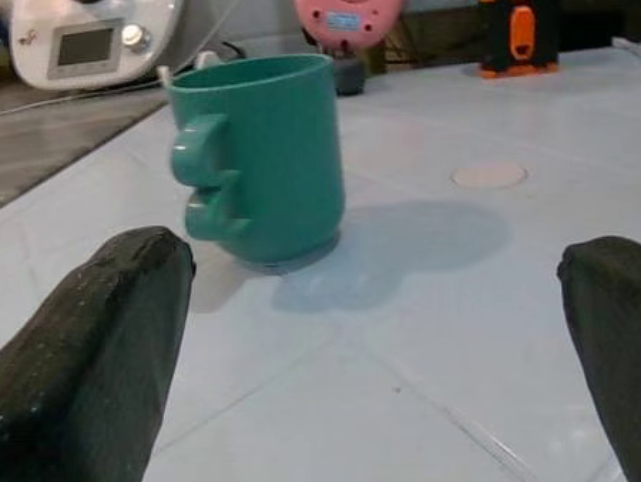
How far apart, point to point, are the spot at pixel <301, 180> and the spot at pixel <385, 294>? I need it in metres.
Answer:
0.068 m
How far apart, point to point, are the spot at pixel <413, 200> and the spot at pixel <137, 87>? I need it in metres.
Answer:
0.637 m
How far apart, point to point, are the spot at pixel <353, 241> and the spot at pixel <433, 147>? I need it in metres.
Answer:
0.162 m
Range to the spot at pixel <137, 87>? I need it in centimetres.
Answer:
Roughly 87.0 cm from the viewpoint.
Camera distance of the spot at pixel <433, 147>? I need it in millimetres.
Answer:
It's about 451 mm away.
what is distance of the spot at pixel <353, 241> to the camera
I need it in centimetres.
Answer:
Its depth is about 32.5 cm.
